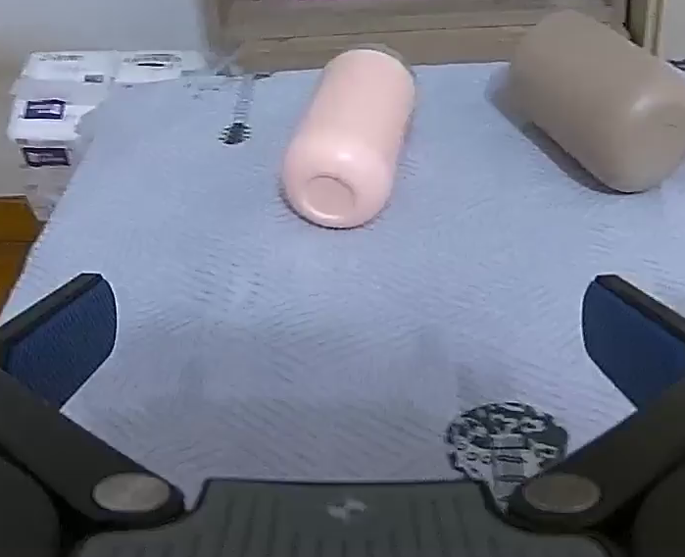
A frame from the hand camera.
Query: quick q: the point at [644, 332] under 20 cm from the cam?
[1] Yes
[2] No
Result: 1
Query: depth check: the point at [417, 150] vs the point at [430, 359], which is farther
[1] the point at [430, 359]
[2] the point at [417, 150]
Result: 2
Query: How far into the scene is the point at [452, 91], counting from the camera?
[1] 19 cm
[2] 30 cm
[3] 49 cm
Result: 3
